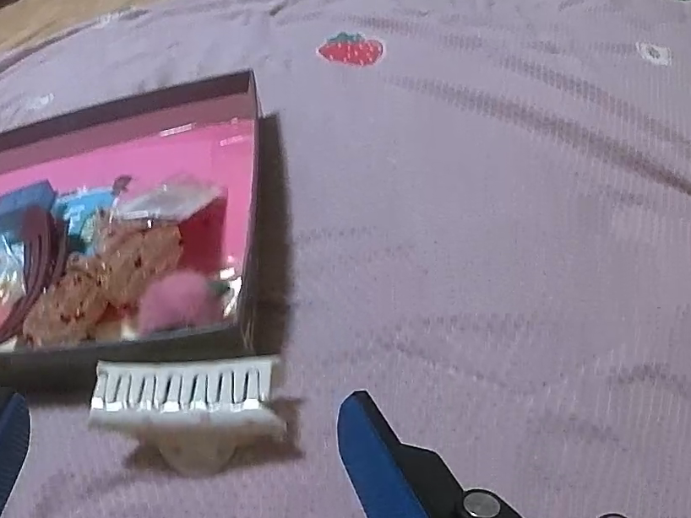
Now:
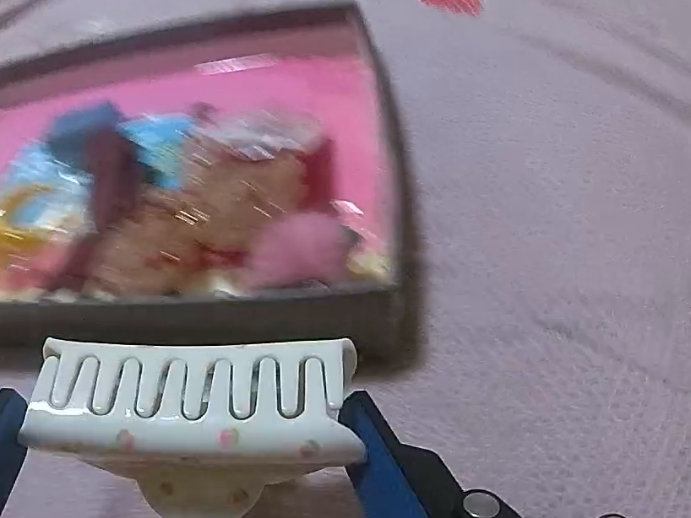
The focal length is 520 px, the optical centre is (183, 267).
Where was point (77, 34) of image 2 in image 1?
[24, 111]
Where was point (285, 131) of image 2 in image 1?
[175, 202]
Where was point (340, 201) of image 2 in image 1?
[225, 255]
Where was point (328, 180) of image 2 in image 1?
[219, 237]
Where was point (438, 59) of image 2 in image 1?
[329, 114]
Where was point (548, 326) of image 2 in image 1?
[394, 345]
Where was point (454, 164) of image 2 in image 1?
[327, 212]
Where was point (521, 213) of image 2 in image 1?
[381, 250]
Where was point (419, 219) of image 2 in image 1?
[289, 265]
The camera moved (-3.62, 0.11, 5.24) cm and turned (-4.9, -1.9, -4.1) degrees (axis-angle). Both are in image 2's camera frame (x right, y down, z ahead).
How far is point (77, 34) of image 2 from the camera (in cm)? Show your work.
Same point in image 1: (24, 111)
Lens distortion: too large to triangulate
Estimated depth ≈ 44.6 cm
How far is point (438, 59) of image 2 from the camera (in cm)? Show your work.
Same point in image 1: (329, 114)
Lens distortion: too large to triangulate
Estimated depth ≈ 27.0 cm
